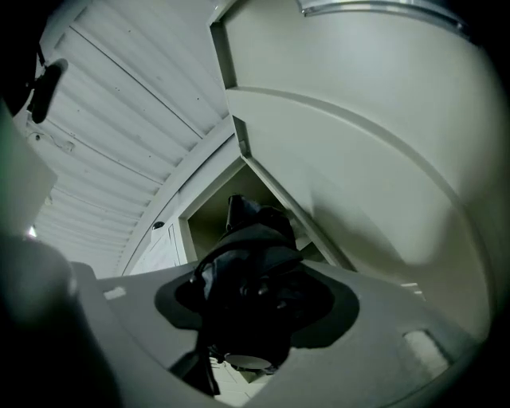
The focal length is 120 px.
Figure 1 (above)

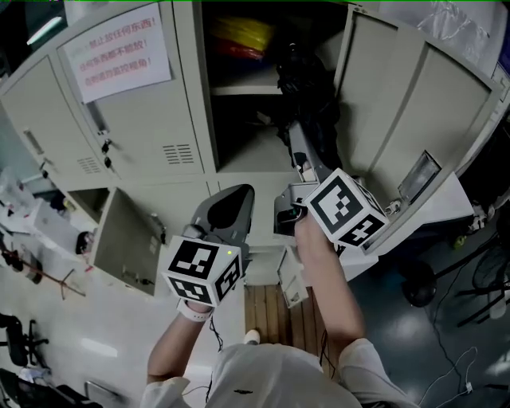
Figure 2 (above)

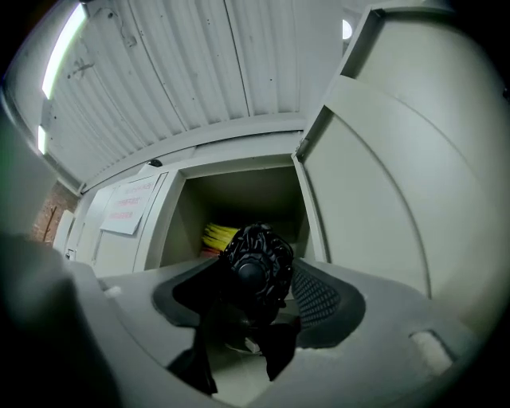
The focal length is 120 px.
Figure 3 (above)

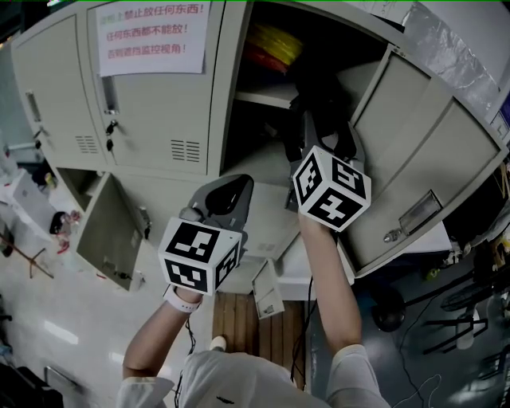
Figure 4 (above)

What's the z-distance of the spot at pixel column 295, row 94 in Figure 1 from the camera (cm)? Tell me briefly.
About 7.1 cm.
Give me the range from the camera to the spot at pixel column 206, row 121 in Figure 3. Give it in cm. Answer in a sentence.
It's about 104.5 cm away.
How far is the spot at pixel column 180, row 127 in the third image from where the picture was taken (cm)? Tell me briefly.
Roughly 106.1 cm from the viewpoint.
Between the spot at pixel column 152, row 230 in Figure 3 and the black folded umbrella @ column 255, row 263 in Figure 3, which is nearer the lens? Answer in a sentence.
It's the black folded umbrella @ column 255, row 263 in Figure 3.
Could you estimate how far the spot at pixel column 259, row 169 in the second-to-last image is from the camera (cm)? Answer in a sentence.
I'd say 22.5 cm.
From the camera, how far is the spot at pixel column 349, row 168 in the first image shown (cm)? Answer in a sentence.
I'd estimate 6.3 cm.
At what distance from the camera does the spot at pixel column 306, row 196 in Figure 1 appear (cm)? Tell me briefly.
Approximately 14.3 cm.
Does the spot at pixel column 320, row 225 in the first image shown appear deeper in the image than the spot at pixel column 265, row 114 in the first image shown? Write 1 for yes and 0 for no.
1
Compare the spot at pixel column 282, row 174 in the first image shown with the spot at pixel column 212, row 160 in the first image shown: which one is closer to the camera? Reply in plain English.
Looks like the spot at pixel column 282, row 174 in the first image shown.
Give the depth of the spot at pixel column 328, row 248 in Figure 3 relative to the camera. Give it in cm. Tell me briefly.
Looks like 12.0 cm.
